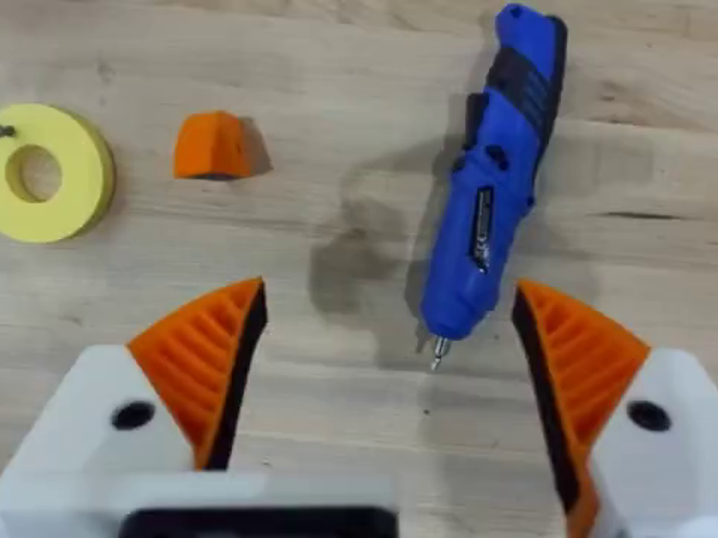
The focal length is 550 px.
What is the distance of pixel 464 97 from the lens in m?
0.352

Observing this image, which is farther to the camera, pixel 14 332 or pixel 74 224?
pixel 14 332

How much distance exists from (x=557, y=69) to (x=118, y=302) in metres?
0.320

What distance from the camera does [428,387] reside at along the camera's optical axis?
0.381 metres

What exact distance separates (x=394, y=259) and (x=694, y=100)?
8.69 inches

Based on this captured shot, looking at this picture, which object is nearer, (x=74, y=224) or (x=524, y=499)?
(x=74, y=224)

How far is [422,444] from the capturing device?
387 millimetres

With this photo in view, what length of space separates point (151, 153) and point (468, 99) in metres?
0.209

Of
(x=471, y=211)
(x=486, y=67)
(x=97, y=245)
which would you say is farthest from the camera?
(x=97, y=245)

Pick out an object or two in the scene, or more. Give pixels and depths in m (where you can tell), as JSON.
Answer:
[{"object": "screwdriver", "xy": [491, 189], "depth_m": 0.317}, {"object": "yellow ring", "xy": [38, 171]}]

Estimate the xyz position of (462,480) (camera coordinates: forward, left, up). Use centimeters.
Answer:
(38.9, -7.4, -15.1)

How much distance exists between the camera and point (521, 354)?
374mm

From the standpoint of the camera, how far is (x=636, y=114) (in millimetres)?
349

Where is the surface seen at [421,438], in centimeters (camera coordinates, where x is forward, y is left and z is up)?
(38.6, -4.4, -12.0)

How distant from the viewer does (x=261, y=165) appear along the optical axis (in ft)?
1.192

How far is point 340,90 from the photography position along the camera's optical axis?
0.354 meters

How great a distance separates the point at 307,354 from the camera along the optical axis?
0.380 meters

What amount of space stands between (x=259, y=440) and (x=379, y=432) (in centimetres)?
8.5
